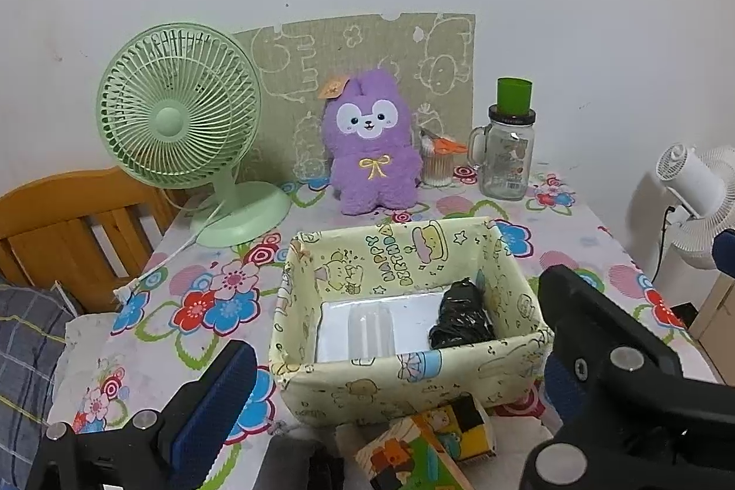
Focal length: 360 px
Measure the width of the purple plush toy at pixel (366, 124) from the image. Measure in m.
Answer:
around 0.126m
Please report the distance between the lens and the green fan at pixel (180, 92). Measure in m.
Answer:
around 0.324m
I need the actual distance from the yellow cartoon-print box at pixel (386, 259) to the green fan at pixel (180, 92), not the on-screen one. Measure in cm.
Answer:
around 29.6cm
